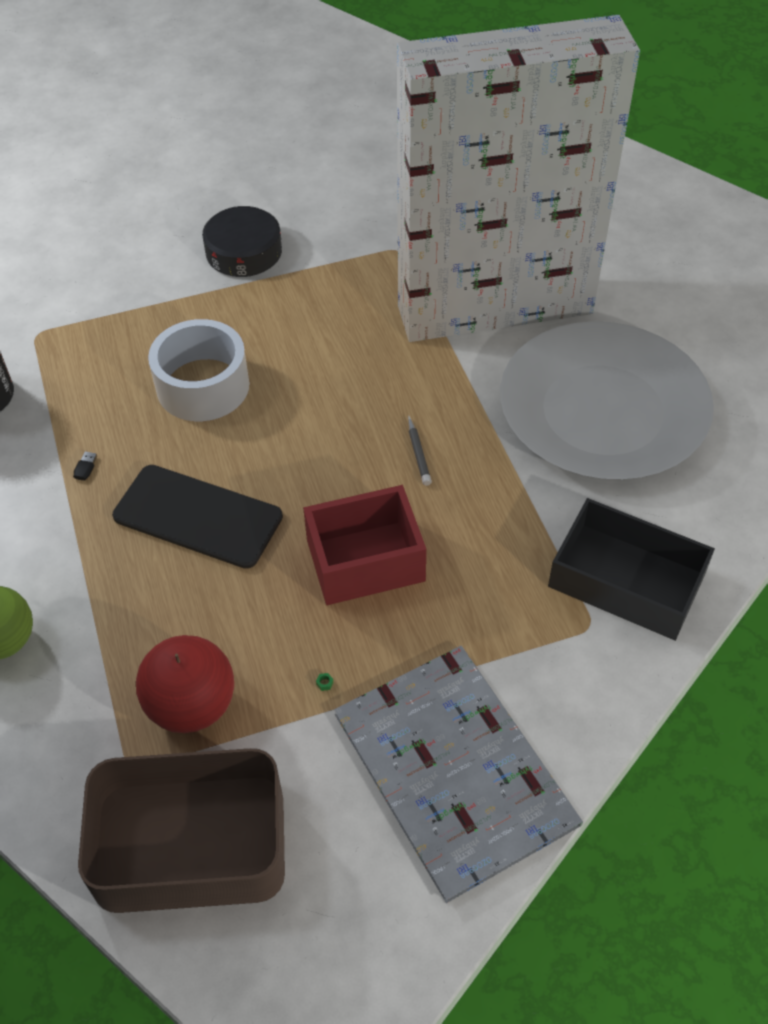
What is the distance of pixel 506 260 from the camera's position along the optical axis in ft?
3.779

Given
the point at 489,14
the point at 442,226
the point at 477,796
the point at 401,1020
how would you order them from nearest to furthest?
1. the point at 401,1020
2. the point at 477,796
3. the point at 442,226
4. the point at 489,14

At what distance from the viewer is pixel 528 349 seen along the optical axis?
46.45 inches

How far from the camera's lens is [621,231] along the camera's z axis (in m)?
1.317

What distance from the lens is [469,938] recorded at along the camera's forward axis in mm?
855

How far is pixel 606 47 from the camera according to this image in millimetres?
994

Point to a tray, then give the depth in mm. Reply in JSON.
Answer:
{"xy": [630, 568], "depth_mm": 1042}

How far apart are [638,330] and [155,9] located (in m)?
0.864

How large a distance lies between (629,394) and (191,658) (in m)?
0.521

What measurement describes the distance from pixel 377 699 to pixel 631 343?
0.474 meters

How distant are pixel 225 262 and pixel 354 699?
0.539m

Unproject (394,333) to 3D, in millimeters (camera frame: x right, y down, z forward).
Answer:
(11, -187, 1224)

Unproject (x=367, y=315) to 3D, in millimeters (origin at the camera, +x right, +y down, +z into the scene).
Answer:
(-17, -208, 1241)

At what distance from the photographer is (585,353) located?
1.192 m

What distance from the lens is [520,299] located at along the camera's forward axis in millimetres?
1199

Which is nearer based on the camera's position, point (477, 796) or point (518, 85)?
point (477, 796)

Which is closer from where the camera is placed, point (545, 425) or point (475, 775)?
point (475, 775)

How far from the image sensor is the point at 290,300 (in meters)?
1.256
